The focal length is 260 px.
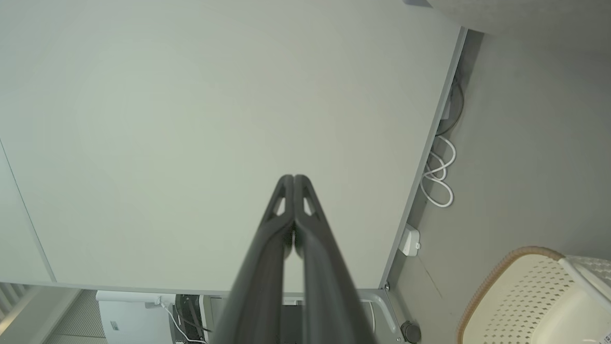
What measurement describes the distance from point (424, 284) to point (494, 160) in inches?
18.07

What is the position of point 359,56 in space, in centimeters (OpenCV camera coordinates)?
(12.8, -27.5, 60.2)

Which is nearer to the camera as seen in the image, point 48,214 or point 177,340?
point 48,214

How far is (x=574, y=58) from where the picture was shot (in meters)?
0.424

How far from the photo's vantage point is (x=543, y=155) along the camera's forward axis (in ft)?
1.569

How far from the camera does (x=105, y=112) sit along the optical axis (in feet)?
1.940

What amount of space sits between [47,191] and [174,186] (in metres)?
0.358

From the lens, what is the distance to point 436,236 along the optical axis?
776mm

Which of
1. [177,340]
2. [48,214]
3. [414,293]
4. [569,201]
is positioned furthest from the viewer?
[177,340]

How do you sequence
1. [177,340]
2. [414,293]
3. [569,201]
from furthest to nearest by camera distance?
[177,340] → [414,293] → [569,201]

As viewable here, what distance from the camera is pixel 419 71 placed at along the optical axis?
2.071 ft

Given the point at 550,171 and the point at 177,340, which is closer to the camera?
the point at 550,171

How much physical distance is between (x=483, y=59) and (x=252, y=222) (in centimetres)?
76.3

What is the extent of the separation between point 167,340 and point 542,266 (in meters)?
1.365

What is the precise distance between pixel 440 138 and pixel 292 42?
52.5cm

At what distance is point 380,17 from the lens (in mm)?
570

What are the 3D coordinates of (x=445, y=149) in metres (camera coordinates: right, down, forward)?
(0.410, -0.067, 0.755)

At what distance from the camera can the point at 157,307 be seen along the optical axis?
1.010 m

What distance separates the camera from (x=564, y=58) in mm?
442

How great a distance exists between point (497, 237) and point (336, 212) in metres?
0.400

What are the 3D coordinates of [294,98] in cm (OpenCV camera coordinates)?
(-2.8, -18.3, 62.8)

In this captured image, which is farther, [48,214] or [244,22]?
[48,214]

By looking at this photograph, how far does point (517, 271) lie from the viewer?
1.247 feet
